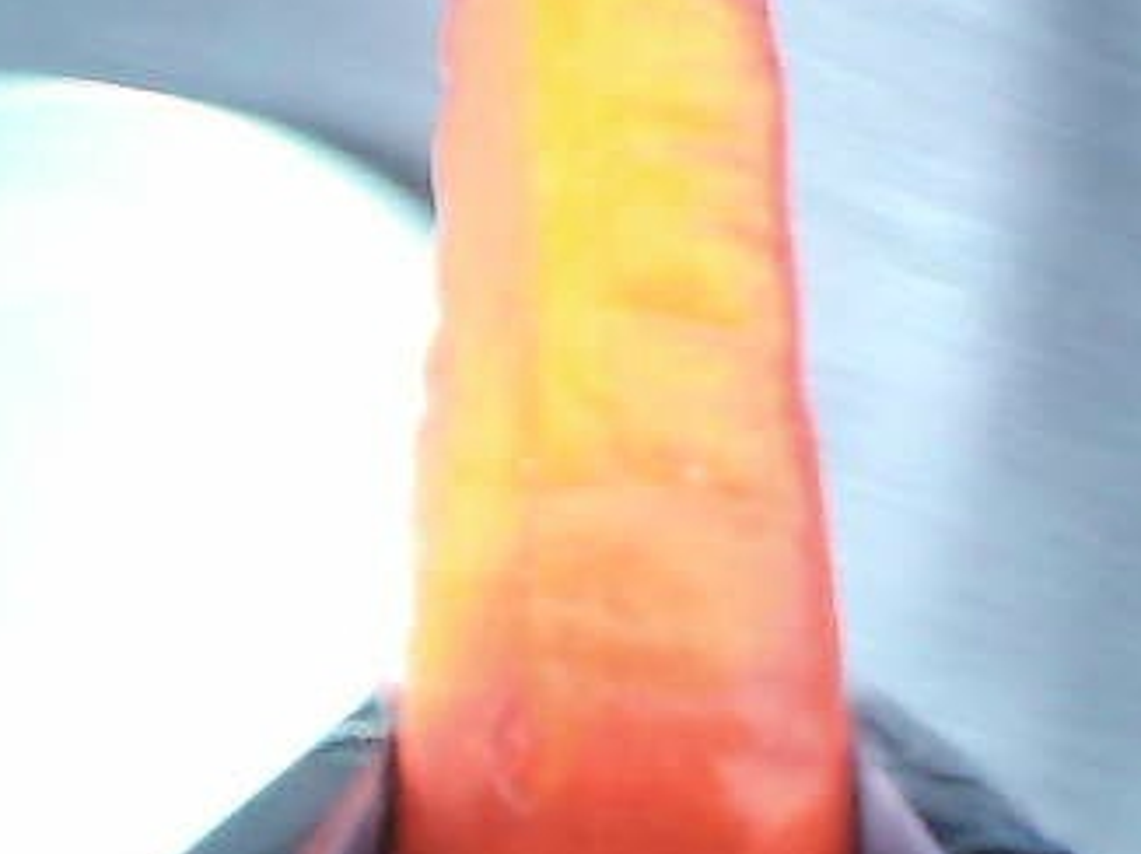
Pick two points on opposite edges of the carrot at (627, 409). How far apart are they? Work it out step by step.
Actual size ≈ 2.8 cm
Opposite edges: (428, 409), (806, 409)
Apparent size = 806 − 428 = 378 px
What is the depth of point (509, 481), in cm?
10.9
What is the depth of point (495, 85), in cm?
12.6
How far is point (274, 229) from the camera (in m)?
0.26
